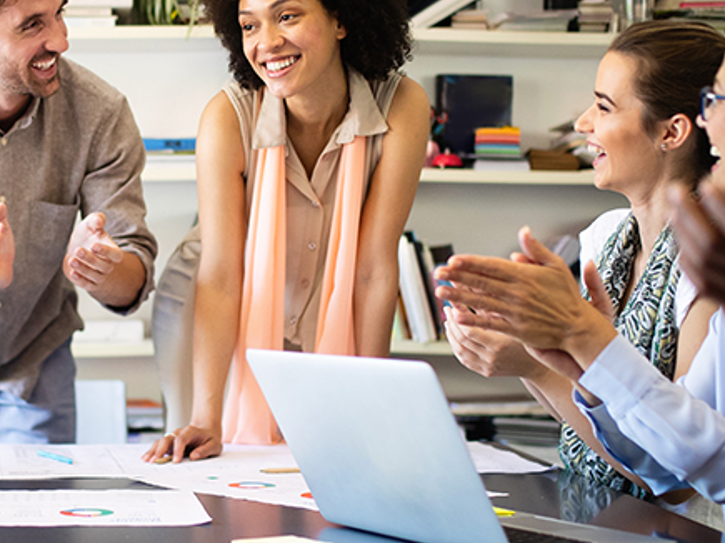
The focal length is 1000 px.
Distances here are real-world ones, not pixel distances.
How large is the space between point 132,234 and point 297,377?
1.07 meters

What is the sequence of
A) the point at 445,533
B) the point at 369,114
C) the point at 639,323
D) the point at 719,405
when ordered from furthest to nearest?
the point at 369,114
the point at 639,323
the point at 719,405
the point at 445,533

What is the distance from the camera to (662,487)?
4.49 ft

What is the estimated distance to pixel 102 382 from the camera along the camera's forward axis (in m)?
2.97

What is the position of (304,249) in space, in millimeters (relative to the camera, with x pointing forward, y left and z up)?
(2087, 122, 47)

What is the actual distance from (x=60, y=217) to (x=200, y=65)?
118 centimetres

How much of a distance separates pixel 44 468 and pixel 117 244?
0.67 m

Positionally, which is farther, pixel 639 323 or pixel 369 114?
pixel 369 114

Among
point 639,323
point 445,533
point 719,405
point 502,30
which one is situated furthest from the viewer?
point 502,30

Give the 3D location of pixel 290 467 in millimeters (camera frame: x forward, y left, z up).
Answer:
(1505, 107, -292)

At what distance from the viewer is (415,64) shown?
3.11 metres

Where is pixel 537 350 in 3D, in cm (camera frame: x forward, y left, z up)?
(119, -21, -9)

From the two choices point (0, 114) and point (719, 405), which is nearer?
point (719, 405)

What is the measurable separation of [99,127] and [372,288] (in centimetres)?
67

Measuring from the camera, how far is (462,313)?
122 cm

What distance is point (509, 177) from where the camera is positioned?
115 inches

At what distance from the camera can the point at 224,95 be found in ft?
6.51

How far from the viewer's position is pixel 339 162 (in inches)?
80.6

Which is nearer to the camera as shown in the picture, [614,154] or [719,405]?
[719,405]

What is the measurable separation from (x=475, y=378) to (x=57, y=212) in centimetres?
158

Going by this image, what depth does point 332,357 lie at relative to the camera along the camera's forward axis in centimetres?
98

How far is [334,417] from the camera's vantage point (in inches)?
40.3

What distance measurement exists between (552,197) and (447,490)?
2.38 metres
